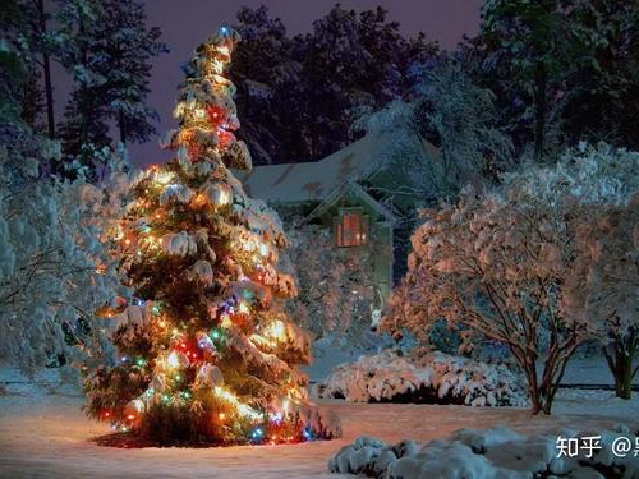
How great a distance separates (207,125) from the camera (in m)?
15.9

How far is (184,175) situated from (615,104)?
90.0 ft

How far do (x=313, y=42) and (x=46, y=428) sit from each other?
4248cm

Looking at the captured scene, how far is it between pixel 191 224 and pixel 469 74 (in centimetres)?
2685

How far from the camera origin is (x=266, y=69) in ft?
180

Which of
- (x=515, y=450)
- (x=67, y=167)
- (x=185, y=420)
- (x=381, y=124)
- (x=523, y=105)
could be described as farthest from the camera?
(x=523, y=105)

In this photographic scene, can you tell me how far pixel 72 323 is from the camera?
1495 cm

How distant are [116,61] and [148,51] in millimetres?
1769

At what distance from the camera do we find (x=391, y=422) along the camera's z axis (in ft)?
60.5

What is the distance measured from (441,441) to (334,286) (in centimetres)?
2266

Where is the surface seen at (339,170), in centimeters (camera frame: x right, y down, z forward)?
(95, -331, 4296)

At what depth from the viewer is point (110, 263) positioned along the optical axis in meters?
14.4

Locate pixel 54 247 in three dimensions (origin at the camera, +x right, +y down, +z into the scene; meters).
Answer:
(-3.87, 0.11, 13.15)

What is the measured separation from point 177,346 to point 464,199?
7.88 metres

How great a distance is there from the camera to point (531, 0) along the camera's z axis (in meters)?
35.7

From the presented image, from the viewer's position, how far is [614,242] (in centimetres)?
1340

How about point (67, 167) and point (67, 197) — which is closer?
point (67, 197)

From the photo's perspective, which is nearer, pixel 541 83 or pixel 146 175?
pixel 146 175

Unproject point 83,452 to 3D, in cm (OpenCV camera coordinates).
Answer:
(-349, 316, 1332)

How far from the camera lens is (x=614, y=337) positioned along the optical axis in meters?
24.0

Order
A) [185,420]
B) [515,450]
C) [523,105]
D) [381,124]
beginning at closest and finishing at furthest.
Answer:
[515,450] → [185,420] → [381,124] → [523,105]

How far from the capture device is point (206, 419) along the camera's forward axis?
1461 centimetres

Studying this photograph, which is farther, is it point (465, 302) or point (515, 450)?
point (465, 302)
